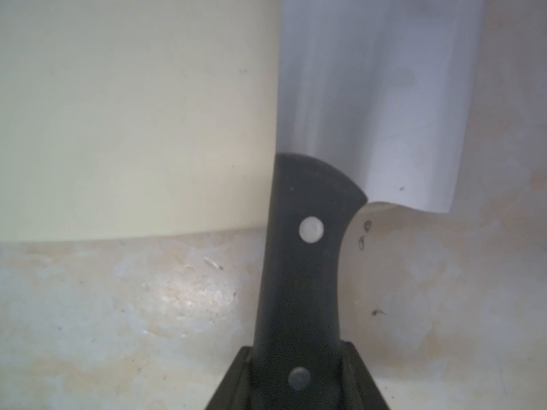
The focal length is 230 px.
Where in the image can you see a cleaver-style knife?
(375, 106)

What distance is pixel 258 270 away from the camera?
92 millimetres

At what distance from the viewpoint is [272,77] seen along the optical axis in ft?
0.26

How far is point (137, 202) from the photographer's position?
0.302 ft

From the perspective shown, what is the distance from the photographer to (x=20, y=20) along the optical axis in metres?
0.09

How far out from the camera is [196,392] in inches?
4.13

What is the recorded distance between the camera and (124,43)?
0.08 meters

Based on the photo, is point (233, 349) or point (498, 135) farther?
point (233, 349)

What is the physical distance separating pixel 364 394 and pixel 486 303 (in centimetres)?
6.8

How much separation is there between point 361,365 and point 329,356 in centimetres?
1.5

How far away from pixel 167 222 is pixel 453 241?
112 millimetres

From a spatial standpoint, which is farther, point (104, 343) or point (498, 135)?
point (104, 343)

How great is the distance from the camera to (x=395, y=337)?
9.1 centimetres

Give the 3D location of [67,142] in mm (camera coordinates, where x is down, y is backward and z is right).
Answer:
(-21, -90, -73)

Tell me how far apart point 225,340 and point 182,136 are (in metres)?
0.08

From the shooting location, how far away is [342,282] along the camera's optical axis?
0.294 ft

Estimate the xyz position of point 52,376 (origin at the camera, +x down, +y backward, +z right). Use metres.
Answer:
(0.073, -0.111, -0.100)
